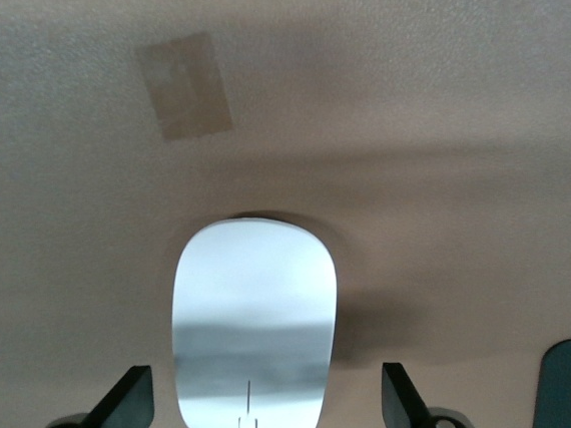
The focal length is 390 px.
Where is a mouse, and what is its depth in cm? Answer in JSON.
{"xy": [255, 288], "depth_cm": 14.2}
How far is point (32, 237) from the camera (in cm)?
14.9
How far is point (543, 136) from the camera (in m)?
0.13
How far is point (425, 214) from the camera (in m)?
0.14
